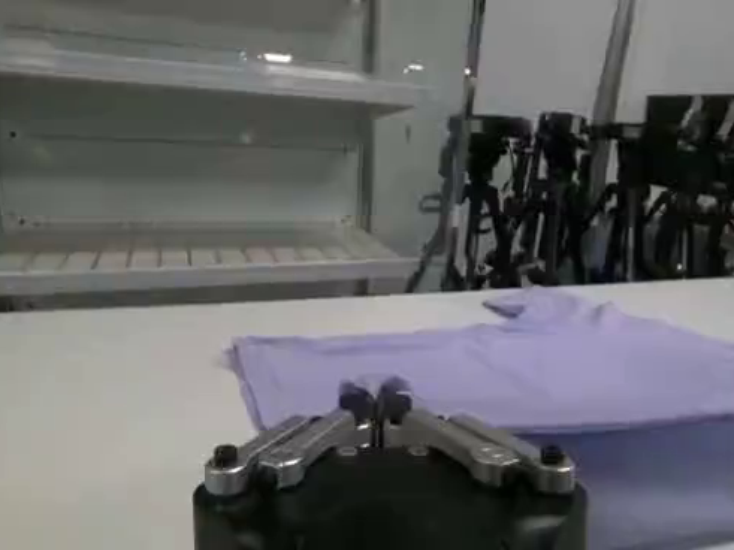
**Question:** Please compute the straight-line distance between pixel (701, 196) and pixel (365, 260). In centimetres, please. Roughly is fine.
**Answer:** 126cm

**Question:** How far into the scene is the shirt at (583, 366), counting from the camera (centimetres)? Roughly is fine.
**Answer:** 51cm

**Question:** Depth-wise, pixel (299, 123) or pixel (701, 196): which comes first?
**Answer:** Pixel (299, 123)

